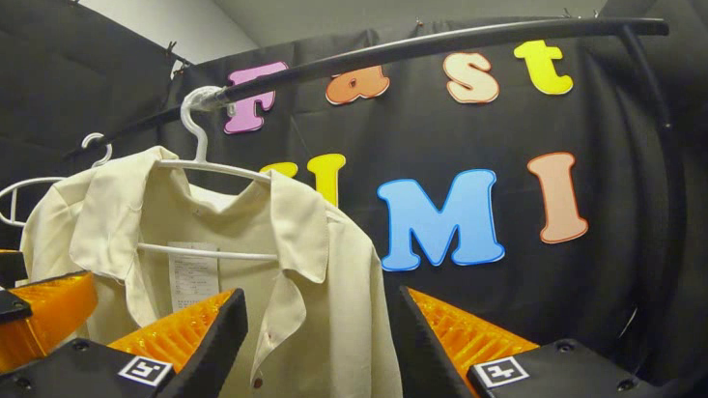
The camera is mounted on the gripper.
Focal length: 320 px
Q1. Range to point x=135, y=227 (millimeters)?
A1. 216 millimeters

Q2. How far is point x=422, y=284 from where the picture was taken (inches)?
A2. 32.2 inches

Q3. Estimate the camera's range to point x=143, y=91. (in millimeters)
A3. 989 millimeters

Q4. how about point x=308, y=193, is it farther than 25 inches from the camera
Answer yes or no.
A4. no

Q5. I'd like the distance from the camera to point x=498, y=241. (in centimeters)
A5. 79.7 centimeters

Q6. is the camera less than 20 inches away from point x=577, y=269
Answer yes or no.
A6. no

